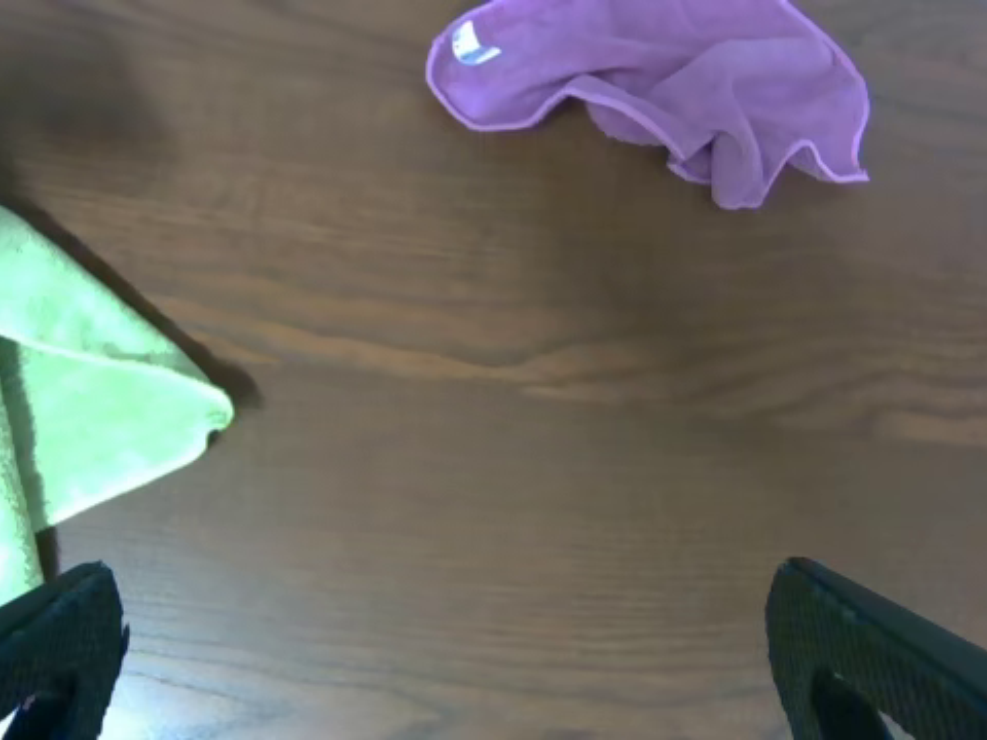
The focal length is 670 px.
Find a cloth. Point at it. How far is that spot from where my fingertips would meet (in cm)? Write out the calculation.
Where the fingertips would meet: pixel (432, 612), depth ~ 9.5 cm
Cloth: pixel (712, 79), depth ~ 39.0 cm
Forward = object depth - fingertip depth = 39.0 - 9.5 = 29.5 cm
Right of the fingertips ~ 16.4 cm
Down from the fingertips ~ -20.4 cm
Distance = sqrt(forward**2 + right**2 + down**2) = sqrt(29.5**2 + 16.4**2 + (-20.4)**2) = 39.4 cm
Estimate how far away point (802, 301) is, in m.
0.430
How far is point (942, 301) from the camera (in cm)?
44.2
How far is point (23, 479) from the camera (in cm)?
35.1
